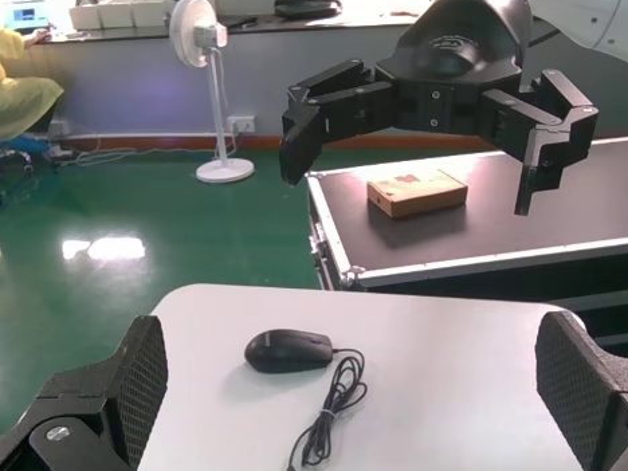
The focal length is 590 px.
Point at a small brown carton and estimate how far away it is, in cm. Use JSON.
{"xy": [416, 192], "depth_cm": 162.6}
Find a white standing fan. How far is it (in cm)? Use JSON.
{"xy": [205, 54], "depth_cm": 292.5}
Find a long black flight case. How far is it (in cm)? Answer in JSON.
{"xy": [576, 228], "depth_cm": 150.7}
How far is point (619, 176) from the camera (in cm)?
178.1
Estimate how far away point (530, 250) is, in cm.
141.7
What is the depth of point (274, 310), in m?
0.820
